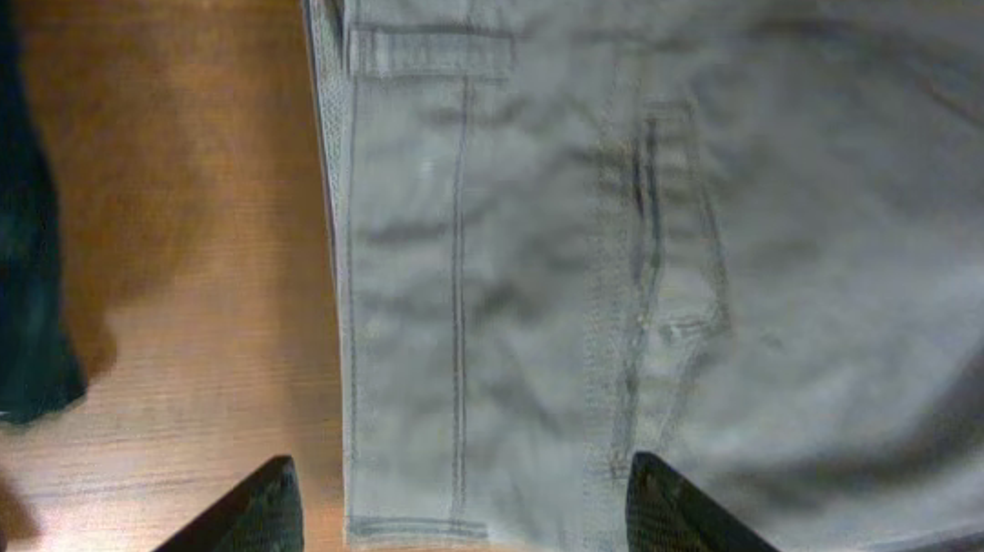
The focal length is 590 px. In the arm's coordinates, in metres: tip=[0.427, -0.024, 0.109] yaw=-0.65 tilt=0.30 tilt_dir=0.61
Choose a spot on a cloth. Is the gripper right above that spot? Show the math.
Cloth: pixel (687, 150)
Going straight down, the gripper lands at: (434, 316)
Offset right in the image ≈ 0.090 m
Offset up in the image ≈ 0.058 m
Image right, in the arm's axes = (cos(yaw), sin(yaw)) = (cos(-0.65), sin(-0.65)) = (0.796, -0.605)
Image up, in the arm's axes = (-sin(yaw), cos(yaw)) = (0.605, 0.796)
Move = offset right * image right + offset up * image up = 0.090 * (0.796, -0.605) + 0.058 * (0.605, 0.796) = (0.107, -0.008) m
Target = tip + move = (0.427, -0.024) + (0.107, -0.008) = (0.534, -0.032) m
Length of the move = sqrt(0.107^2 + (-0.008)^2) = 0.107 m
Lined up (within 0.02 m)? 0.107 >= 0.02, so no
